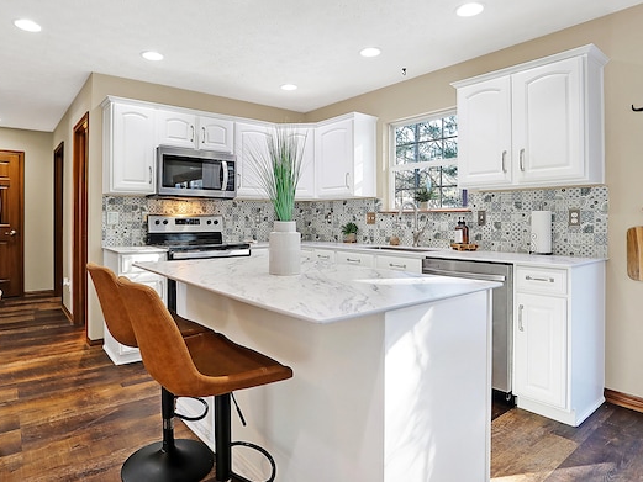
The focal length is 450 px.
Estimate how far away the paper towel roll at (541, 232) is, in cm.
303.1
